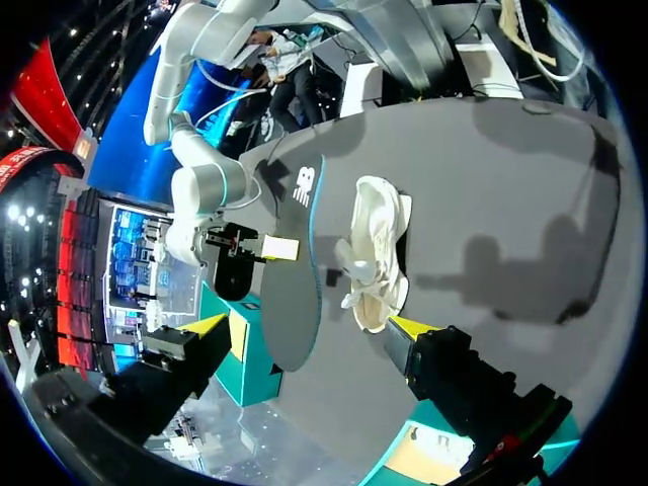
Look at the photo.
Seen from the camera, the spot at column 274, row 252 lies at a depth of two hundred thirty-six millimetres.
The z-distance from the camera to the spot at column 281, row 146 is seven hundred fifty-five millimetres.
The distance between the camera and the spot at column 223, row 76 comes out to one thousand nine hundred twenty millimetres.
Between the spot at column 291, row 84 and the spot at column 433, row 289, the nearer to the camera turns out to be the spot at column 433, row 289.
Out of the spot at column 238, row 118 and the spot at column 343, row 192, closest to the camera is the spot at column 343, row 192.
